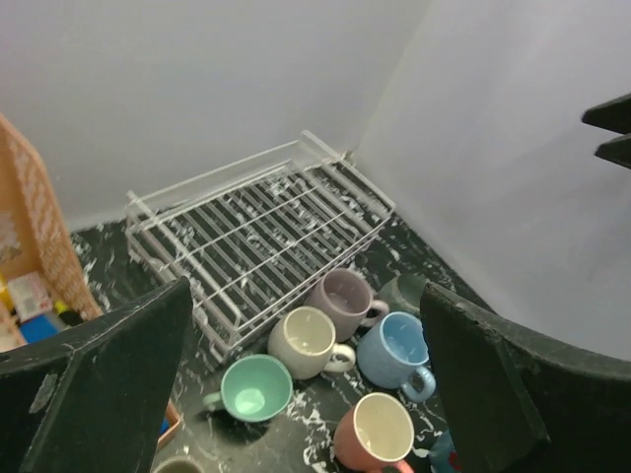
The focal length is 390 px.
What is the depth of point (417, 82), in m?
0.880
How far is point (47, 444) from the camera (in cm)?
6.9
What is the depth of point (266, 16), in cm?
61.8
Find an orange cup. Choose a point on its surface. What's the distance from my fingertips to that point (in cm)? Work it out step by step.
Where the fingertips would meet: pixel (303, 288), depth ≈ 14.9 cm
Orange cup: pixel (385, 445), depth ≈ 49.7 cm
Forward = object depth - fingertip depth = 49.7 - 14.9 = 34.8 cm
Right of the fingertips ≈ 10.1 cm
Down from the fingertips ≈ 24.9 cm
Straight-line distance = sqrt(forward^2 + right^2 + down^2) = sqrt(34.8^2 + 10.1^2 + 24.9^2) = 44.0 cm
